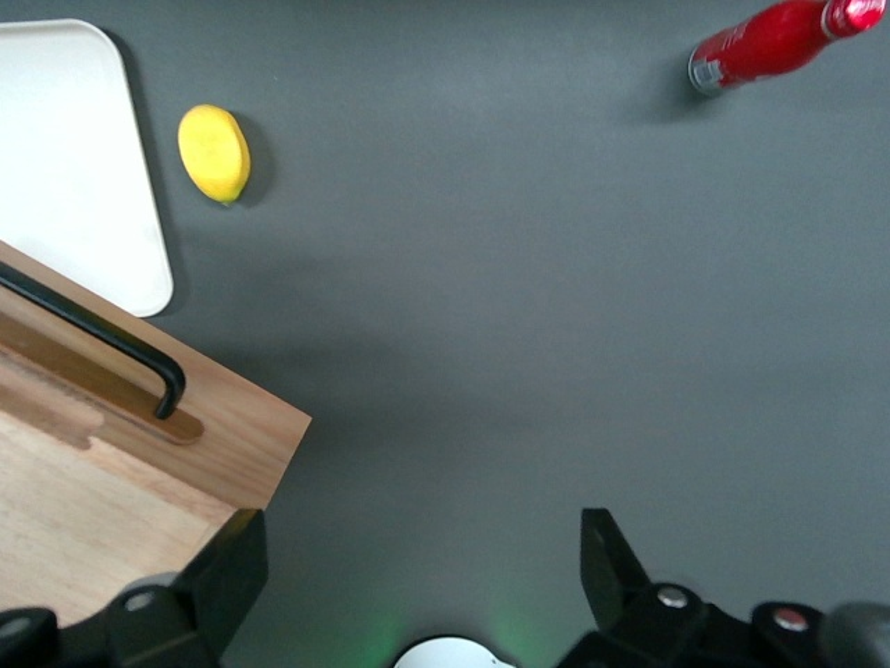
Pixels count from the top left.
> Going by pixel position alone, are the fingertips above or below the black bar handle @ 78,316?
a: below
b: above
a
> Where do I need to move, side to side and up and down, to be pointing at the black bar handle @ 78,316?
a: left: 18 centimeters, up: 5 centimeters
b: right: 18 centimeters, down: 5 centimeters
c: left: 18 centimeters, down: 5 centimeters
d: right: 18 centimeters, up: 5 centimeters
a
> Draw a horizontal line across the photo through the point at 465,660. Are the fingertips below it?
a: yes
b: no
b
